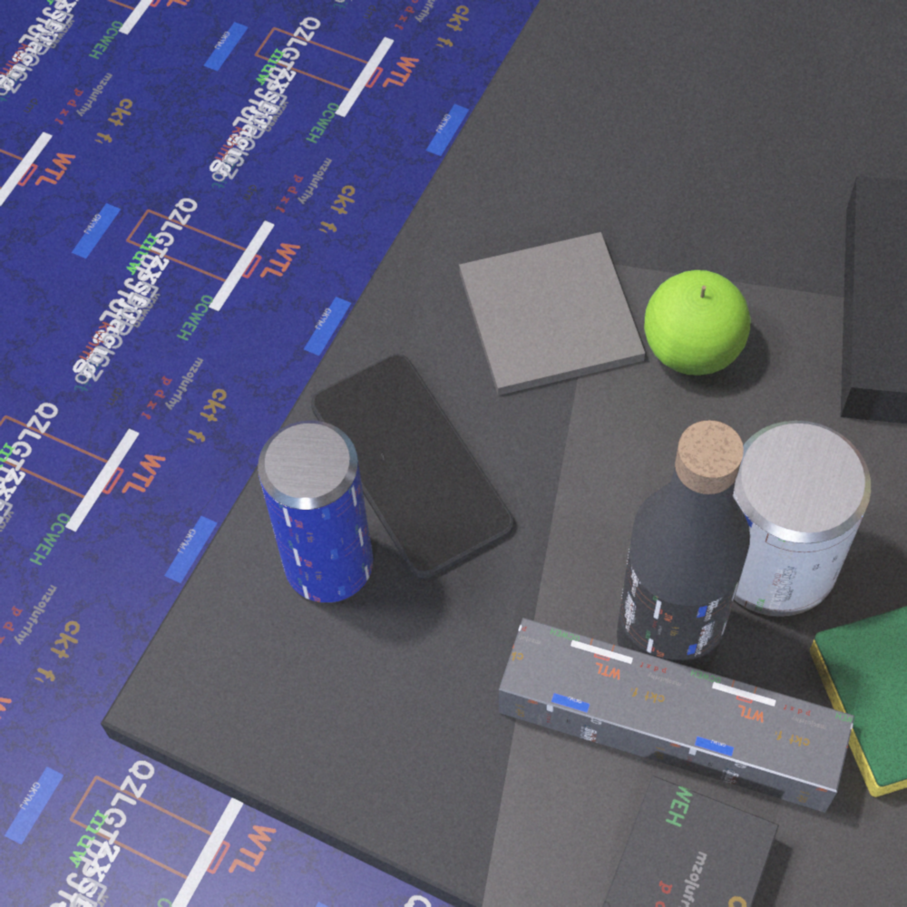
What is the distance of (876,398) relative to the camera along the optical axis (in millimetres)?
1049

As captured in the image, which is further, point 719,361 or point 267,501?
point 719,361

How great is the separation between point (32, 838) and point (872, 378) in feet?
3.79

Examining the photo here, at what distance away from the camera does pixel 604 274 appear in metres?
1.12

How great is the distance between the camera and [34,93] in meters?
2.31

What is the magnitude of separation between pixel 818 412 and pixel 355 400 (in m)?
0.29

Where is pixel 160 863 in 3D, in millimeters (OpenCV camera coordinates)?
(-309, 431, 1826)

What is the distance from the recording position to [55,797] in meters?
1.86

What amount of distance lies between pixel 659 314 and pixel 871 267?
0.14 meters

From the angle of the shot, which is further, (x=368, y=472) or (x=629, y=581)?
(x=368, y=472)

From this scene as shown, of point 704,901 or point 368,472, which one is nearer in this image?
point 704,901

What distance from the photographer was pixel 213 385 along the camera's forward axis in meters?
2.10

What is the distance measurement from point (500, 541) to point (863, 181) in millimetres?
334

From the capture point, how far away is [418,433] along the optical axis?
1067 mm

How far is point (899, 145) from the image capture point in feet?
3.84

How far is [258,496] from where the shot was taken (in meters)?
1.06

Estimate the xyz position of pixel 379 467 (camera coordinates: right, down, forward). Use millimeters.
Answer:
(-45, 9, 1056)
